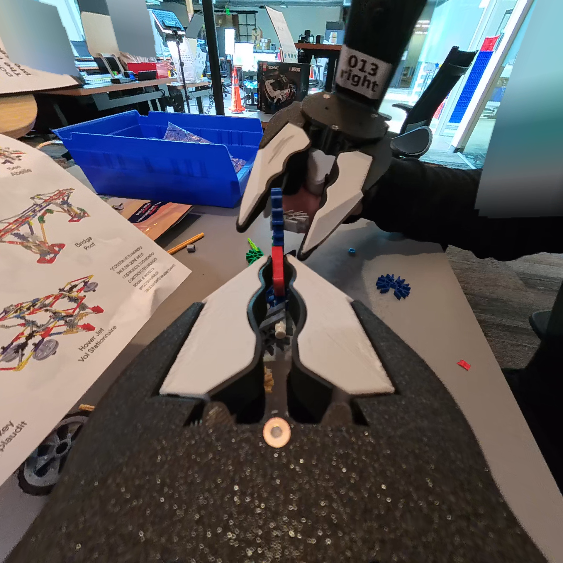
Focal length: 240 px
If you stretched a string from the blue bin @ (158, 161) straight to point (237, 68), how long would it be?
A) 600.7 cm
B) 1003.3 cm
A)
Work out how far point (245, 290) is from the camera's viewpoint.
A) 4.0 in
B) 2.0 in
A)
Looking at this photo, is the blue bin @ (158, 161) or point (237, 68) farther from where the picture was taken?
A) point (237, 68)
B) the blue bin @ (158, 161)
A)
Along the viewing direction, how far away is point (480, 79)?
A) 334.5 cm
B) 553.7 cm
A)
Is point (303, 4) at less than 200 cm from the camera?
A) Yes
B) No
B)
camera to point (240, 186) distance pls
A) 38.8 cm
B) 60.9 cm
A)
